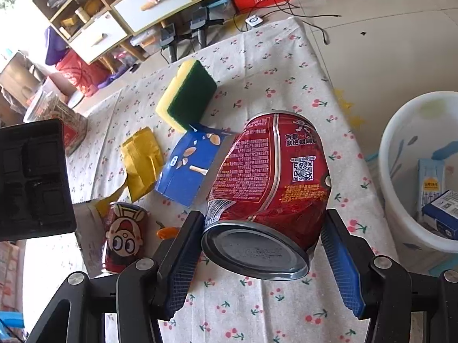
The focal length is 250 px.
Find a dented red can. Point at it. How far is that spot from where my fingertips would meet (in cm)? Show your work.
Where the fingertips would meet: at (266, 220), depth ≈ 12.9 cm
Dented red can: at (267, 198), depth ≈ 10.9 cm
Forward = object depth − fingertip depth = 10.9 − 12.9 = -2.0 cm
Right of the fingertips ≈ 0.1 cm
Down from the fingertips ≈ -1.6 cm
Total distance = √(forward² + right² + down²) = √((-2.0)² + 0.1² + (-1.6)²) = 2.6 cm
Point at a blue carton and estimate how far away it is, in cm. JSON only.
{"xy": [452, 214], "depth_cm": 24.3}
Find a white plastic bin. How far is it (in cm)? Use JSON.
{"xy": [452, 127], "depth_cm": 27.1}
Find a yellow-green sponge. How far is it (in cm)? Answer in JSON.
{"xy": [184, 102], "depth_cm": 30.5}
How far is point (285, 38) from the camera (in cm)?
37.6
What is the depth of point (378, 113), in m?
0.609
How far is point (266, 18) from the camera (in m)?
1.016
